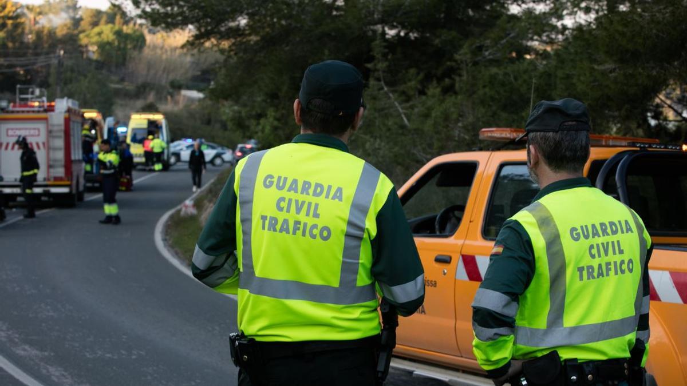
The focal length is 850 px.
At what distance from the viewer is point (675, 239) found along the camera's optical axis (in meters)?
5.40

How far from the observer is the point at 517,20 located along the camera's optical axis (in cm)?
1620

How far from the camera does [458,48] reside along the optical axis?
17.9m

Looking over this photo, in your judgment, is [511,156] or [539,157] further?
[511,156]

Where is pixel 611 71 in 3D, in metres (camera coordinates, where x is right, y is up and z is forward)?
(3.05, 1.39, 9.68)

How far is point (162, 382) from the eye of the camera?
685cm

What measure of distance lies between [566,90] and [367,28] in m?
8.82

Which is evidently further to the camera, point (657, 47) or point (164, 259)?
point (164, 259)

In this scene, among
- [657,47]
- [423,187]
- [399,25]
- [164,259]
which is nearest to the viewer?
[423,187]

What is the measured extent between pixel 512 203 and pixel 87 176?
25869 millimetres

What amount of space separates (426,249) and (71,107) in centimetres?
2115

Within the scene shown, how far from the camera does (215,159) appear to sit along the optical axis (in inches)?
2124

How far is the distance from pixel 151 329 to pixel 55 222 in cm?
1146

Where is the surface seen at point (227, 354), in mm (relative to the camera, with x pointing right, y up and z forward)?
(-1068, -1493, 7844)

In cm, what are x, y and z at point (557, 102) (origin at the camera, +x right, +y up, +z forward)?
(79, 33, 314)

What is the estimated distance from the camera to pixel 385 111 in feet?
51.7

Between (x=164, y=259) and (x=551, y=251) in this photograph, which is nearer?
(x=551, y=251)

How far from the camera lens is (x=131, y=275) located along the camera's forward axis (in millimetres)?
12203

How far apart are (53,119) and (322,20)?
30.7ft

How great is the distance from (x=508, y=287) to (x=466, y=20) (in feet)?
55.6

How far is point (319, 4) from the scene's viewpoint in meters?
18.3

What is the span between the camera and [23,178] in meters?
20.1

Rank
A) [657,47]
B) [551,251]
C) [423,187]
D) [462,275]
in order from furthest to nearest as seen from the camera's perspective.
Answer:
1. [657,47]
2. [423,187]
3. [462,275]
4. [551,251]
